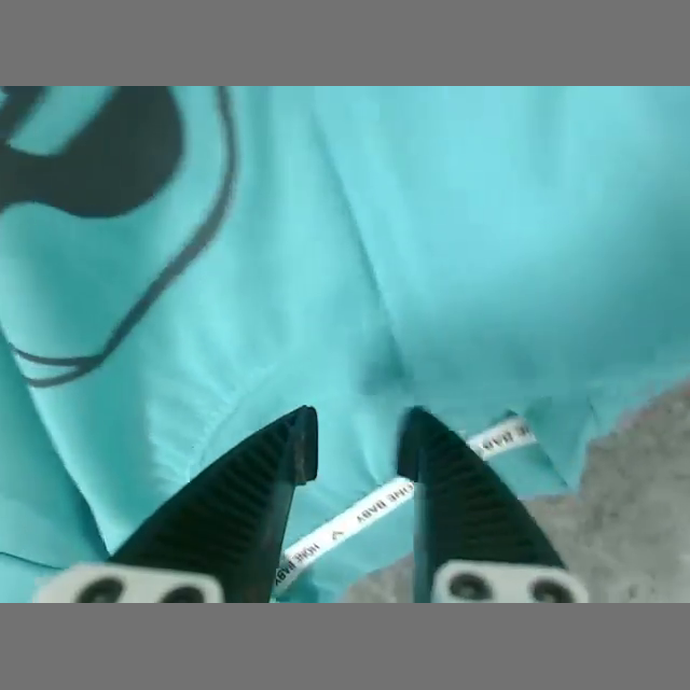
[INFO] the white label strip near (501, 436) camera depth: 15.4cm.
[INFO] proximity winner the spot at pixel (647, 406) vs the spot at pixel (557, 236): The spot at pixel (557, 236).
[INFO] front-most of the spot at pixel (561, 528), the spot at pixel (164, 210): The spot at pixel (164, 210).
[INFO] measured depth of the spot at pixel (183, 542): 8.4cm.
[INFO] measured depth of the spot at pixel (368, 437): 15.7cm.
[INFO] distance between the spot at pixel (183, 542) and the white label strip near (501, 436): 10.3cm.
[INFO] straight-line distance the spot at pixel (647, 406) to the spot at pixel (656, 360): 1.7cm.
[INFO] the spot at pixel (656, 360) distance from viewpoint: 14.0cm.
